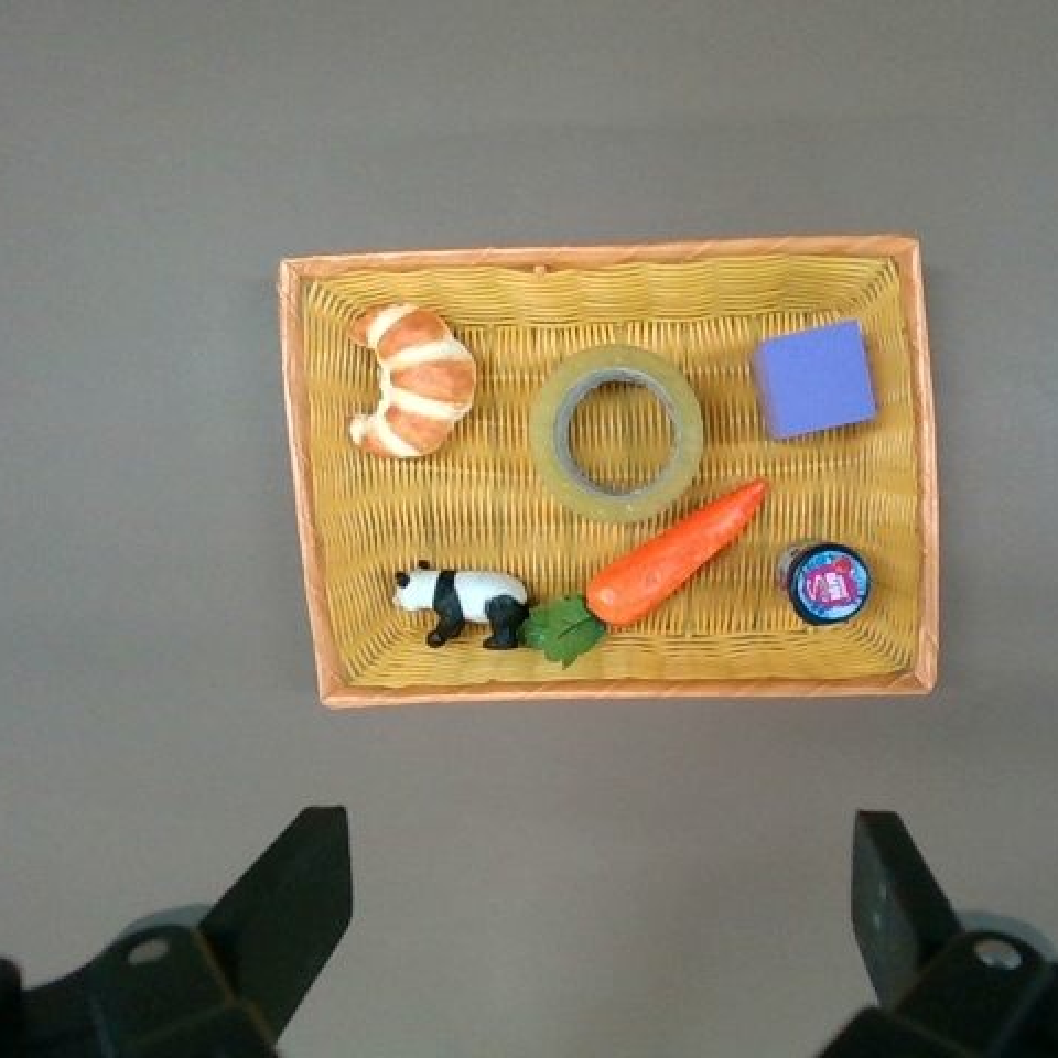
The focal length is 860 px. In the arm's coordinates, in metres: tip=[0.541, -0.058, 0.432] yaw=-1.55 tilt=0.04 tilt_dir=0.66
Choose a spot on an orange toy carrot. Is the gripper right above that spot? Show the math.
Orange toy carrot: pixel (631, 585)
Spot straight below the gripper: (655, 598)
Offset right in the picture: about -0.016 m
Offset up in the picture: about 0.009 m
Picture right, in the arm's axes = (cos(yaw), sin(yaw)) = (cos(-1.55), sin(-1.55)) = (0.021, -1.000)
Picture up, in the arm's axes = (-sin(yaw), cos(yaw)) = (1.000, 0.021)
Move = offset right * picture right + offset up * picture up = -0.016 * (0.021, -1.000) + 0.009 * (1.000, 0.021) = (0.009, 0.016) m
Target = tip + move = (0.541, -0.058) + (0.009, 0.016) = (0.550, -0.042) m
Length of the move = sqrt(0.009^2 + 0.016^2) = 0.018 m
Lined up (within 0.02 m)? 0.018 < 0.02, so yes
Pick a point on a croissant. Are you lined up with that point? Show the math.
Croissant: pixel (424, 364)
Spot straight below the gripper: (655, 598)
Offset right in the picture: about -0.143 m
Offset up in the picture: about 0.153 m
Picture right, in the arm's axes = (cos(yaw), sin(yaw)) = (cos(-1.55), sin(-1.55)) = (0.021, -1.000)
Picture up, in the arm's axes = (-sin(yaw), cos(yaw)) = (1.000, 0.021)
Move = offset right * picture right + offset up * picture up = -0.143 * (0.021, -1.000) + 0.153 * (1.000, 0.021) = (0.150, 0.146) m
Target = tip + move = (0.541, -0.058) + (0.150, 0.146) = (0.691, 0.088) m
Length of the move = sqrt(0.150^2 + 0.146^2) = 0.209 m
Lined up (within 0.02 m)? 0.209 >= 0.02, so no
